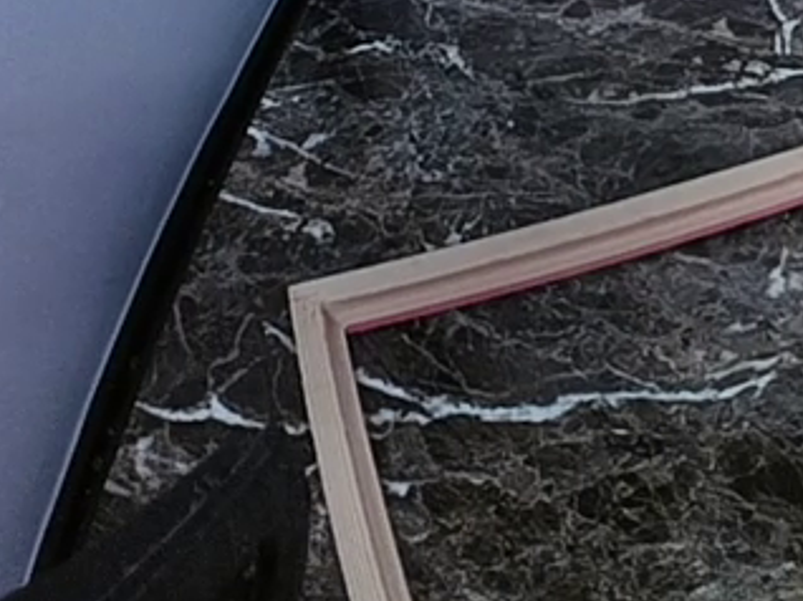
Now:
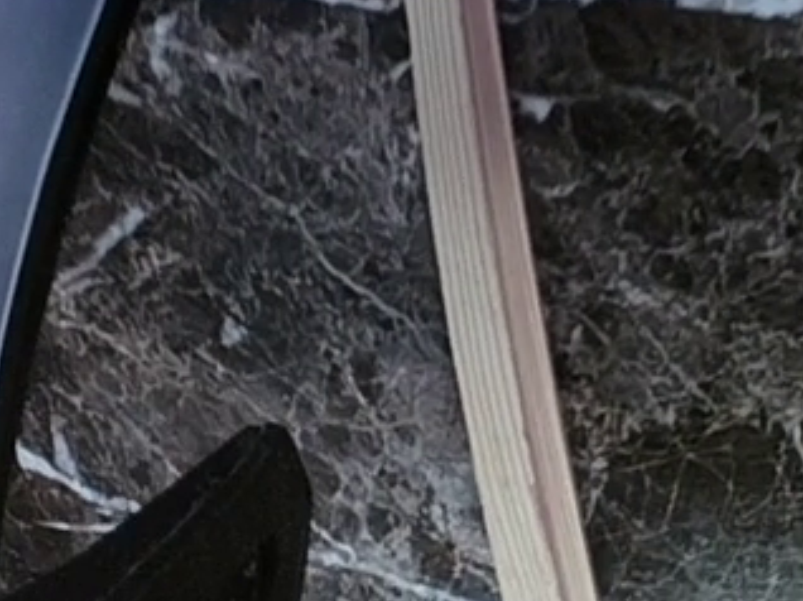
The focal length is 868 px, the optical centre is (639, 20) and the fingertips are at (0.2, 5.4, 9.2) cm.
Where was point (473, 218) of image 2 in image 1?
[365, 554]
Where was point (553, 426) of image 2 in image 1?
out of view
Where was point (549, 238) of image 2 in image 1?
[415, 567]
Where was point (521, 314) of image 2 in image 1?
out of view
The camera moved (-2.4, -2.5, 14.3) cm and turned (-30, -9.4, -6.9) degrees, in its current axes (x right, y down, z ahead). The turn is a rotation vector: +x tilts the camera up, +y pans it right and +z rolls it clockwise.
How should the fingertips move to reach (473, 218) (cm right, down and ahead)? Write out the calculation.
Same point in image 1: (365, 554)
Lens distortion: too large to triangulate
Depth by eye ≈ 20.2 cm
Right of the camera ≈ -4.0 cm
Down from the camera ≈ 4.7 cm
From the fingertips = (right, down, depth) - fingertips = (-4.0, 4.7, 20.2) - (0.2, 5.4, 9.2) = (-4.2, -0.7, 11.0) cm
Would closing now pinch that exact spot? no
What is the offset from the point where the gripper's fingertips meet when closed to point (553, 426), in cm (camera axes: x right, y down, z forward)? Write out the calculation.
Same point in image 1: out of view, so can't triangulate
Depth by eye ≈ 19.9 cm
Right of the camera ≈ -2.1 cm
Down from the camera ≈ 10.1 cm
From the fingertips = (right, down, depth) - fingertips = (-2.1, 10.1, 19.9) - (0.2, 5.4, 9.2) = (-2.3, 4.7, 10.7) cm
Would closing now pinch that exact spot? no
